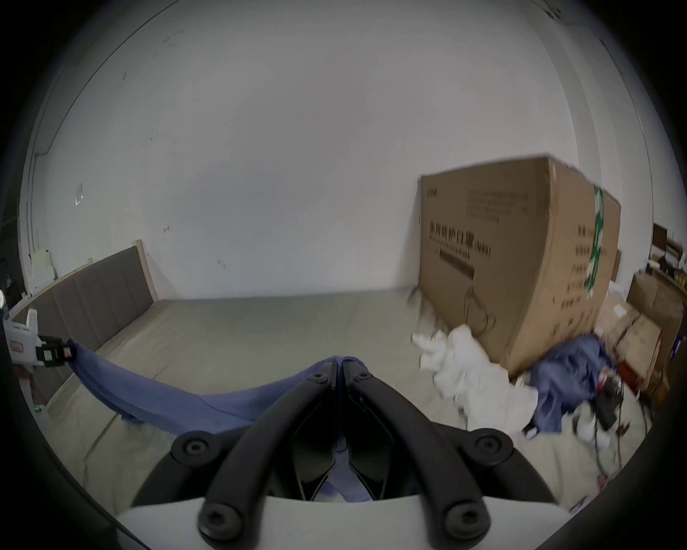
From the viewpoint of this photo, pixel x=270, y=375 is 448 mm away.
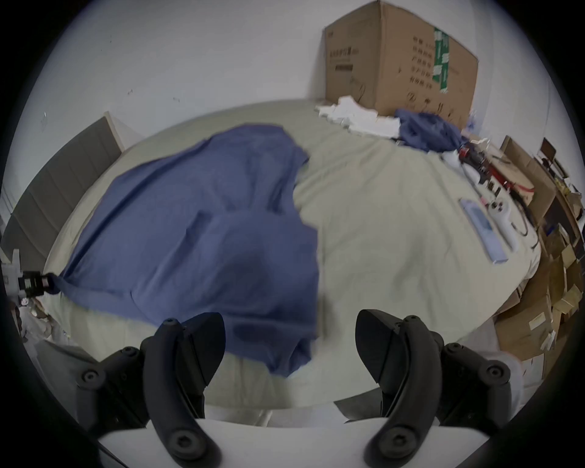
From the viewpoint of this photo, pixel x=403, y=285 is 154 mm away.
